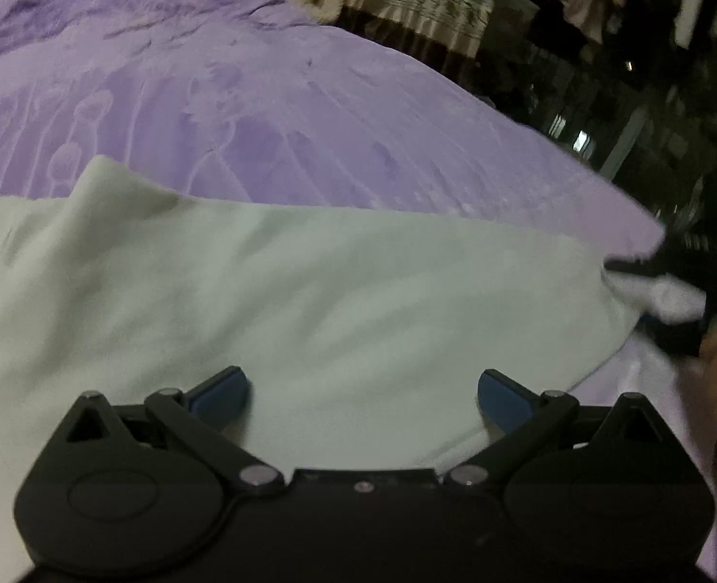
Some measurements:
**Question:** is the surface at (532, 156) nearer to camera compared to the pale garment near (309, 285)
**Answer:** No.

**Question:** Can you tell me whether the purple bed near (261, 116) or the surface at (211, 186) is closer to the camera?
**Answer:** surface at (211, 186)

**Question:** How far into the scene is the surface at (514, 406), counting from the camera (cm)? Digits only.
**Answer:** 11

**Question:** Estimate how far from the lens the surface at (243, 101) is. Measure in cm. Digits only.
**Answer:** 33

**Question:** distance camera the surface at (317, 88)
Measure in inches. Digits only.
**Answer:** 16

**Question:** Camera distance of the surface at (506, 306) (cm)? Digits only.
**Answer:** 22

